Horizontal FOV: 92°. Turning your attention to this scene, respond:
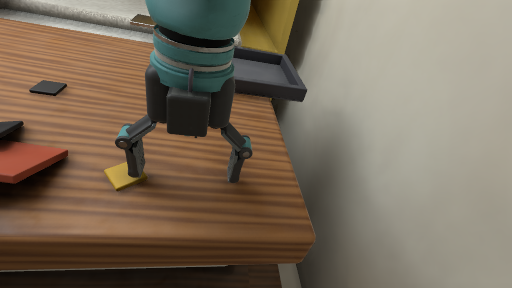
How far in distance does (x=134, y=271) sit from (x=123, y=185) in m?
0.375

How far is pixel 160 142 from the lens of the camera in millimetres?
343

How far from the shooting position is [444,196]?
1.371ft

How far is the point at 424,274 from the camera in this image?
0.441m

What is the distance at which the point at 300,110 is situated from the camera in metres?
1.060

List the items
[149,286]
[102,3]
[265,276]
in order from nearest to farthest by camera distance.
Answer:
[149,286] → [265,276] → [102,3]

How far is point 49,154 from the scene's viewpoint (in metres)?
0.268

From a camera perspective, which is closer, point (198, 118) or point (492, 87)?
point (198, 118)

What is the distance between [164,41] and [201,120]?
0.203ft

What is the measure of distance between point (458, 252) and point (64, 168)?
56.2cm

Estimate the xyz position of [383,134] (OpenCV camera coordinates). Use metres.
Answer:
(0.293, -0.022, 0.569)

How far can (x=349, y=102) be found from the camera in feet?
2.335

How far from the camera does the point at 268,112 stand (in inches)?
18.53

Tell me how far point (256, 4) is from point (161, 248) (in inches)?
65.54

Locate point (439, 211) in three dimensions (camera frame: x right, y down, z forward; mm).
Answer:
(314, 116, 424)

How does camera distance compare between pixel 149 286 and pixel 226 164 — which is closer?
pixel 226 164

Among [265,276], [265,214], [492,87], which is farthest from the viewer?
[265,276]

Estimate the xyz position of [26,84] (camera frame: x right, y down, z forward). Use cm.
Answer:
(-35.4, -9.2, 38.2)

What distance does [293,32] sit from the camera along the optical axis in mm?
1234

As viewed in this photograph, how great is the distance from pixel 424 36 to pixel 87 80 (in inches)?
24.81

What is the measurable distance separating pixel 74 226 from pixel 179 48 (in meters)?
0.192

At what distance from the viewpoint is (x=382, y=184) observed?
21.99 inches

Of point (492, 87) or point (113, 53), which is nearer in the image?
point (492, 87)
